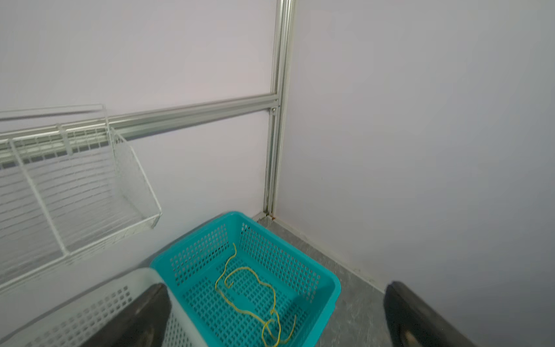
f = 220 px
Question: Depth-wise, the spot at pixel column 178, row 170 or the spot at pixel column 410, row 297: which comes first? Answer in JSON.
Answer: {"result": "spot at pixel column 410, row 297"}

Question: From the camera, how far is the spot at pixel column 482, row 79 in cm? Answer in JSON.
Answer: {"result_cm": 40.5}

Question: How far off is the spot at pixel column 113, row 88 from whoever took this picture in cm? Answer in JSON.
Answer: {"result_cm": 36.1}

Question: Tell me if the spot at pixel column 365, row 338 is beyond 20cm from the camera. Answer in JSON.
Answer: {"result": true}

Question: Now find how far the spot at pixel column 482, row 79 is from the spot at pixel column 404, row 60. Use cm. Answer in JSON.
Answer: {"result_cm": 13.6}

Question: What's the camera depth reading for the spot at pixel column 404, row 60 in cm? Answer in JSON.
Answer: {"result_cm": 46.6}

